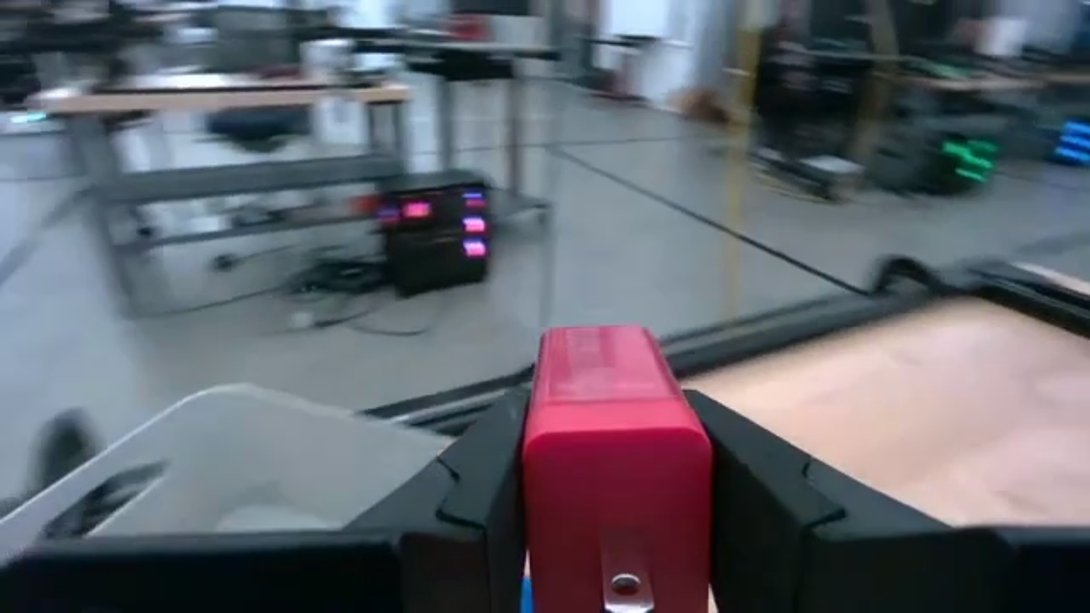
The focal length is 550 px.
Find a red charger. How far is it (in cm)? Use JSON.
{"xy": [615, 443], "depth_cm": 7.9}
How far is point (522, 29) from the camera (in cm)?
292.5
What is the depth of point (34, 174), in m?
3.831
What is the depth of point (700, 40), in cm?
579.9
